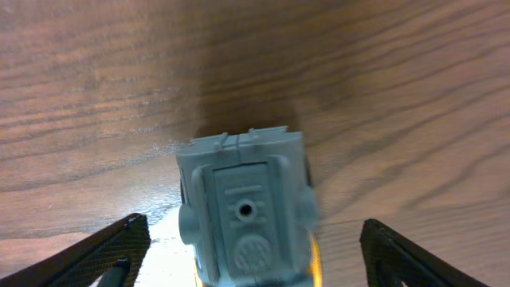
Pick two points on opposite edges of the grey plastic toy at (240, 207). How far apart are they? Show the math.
Physical span ≈ 4.6 cm
Edge pixels: (180, 210), (316, 205)
Span in the image = √((316 - 180)² + (210 - 205)²) = 136 px
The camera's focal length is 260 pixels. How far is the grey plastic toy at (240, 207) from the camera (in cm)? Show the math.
Depth = focal length · physical span / span in the image = 260 · 4.6 / 136 = 8.8 cm
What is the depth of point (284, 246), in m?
0.08
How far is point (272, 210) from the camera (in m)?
0.08
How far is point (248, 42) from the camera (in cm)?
14.5
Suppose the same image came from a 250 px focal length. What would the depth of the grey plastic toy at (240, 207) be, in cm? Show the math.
Depth = focal length · physical span / span in the image = 250 · 4.6 / 136 = 8.5 cm
